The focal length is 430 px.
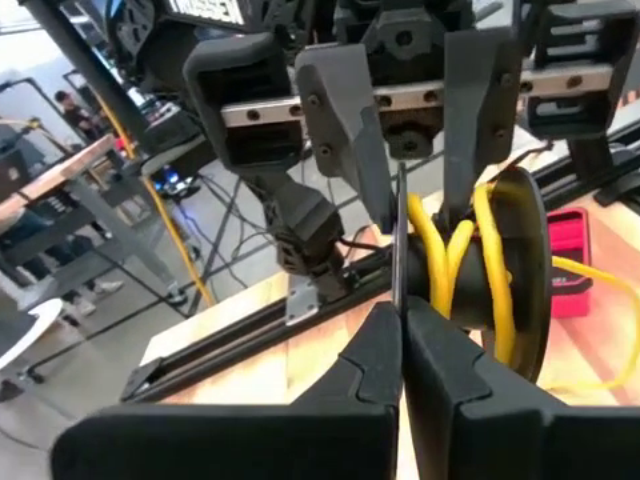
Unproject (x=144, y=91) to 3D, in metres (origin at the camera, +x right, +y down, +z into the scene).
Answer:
(-0.180, -0.154, 0.465)

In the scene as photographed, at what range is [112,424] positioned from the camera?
3.6 centimetres

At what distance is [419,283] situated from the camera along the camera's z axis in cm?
12.6

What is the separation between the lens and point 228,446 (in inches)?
1.38

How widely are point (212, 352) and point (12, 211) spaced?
2256mm

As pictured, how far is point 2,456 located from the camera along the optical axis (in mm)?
2315

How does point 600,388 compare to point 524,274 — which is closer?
point 524,274

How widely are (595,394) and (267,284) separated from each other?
526 millimetres

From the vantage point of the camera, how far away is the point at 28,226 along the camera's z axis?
283.0 centimetres

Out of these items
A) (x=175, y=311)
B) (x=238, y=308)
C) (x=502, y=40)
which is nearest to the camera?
(x=502, y=40)

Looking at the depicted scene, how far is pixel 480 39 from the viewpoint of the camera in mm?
157

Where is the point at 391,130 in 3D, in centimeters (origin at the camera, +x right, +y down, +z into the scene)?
(3.5, -5.4, 20.9)

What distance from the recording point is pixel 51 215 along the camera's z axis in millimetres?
2800

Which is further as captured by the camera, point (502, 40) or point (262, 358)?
point (262, 358)

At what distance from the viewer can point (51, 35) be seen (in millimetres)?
827

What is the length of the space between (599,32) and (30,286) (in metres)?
3.417

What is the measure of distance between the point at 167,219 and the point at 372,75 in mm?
936

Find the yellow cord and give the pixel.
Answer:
[456,247]
